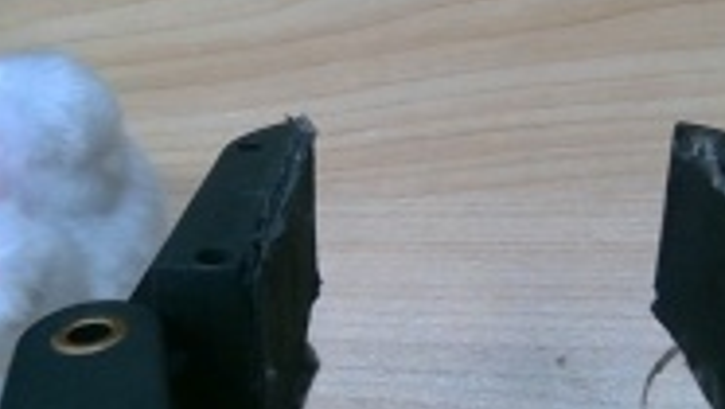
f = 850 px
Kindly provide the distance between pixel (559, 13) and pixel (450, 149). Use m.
0.049 m

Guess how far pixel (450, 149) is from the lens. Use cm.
17.7 cm

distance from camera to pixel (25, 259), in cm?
13.0 cm

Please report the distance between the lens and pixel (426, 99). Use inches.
7.4 in

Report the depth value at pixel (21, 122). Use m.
0.131 m

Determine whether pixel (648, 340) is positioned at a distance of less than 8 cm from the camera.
Nope

